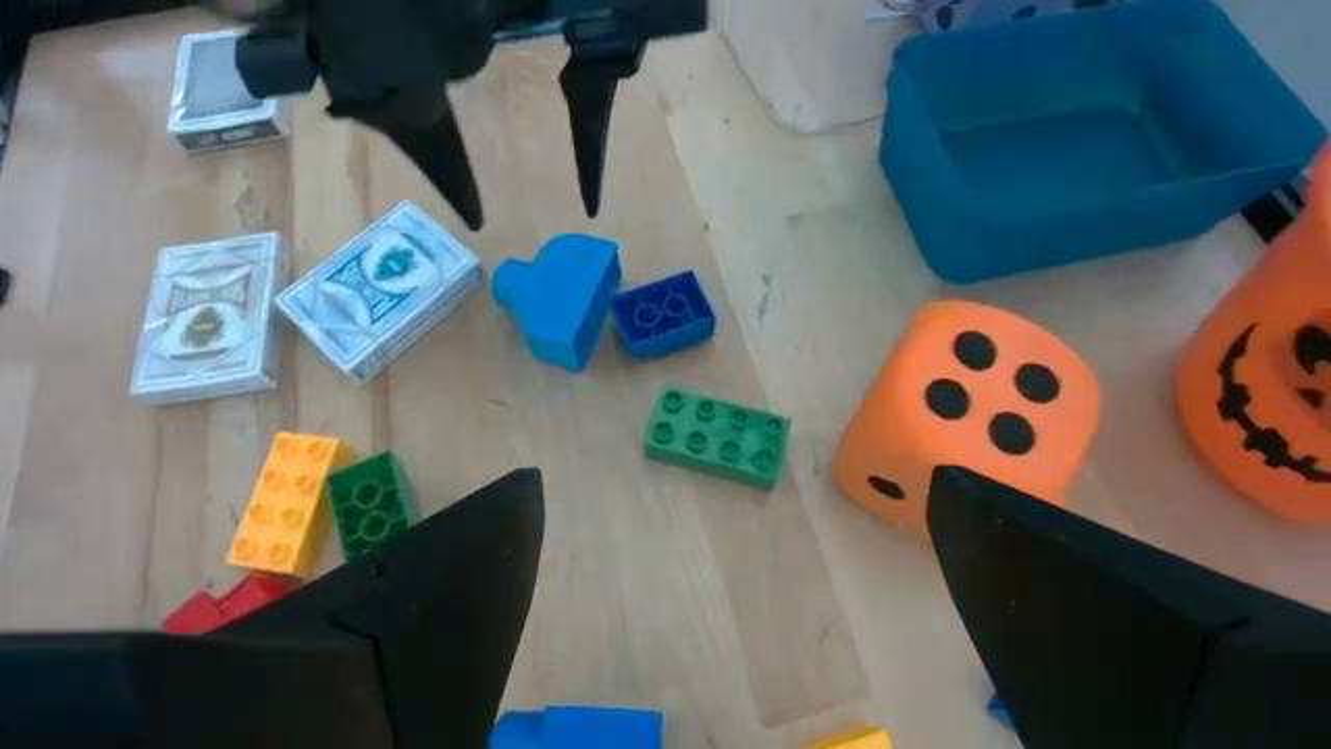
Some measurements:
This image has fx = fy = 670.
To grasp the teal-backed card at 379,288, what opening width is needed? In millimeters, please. 91
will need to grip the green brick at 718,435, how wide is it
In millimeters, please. 35
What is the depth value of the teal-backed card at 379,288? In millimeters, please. 356
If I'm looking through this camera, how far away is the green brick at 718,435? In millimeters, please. 313
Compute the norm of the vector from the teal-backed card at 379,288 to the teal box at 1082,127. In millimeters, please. 428
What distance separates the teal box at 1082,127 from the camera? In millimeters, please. 412
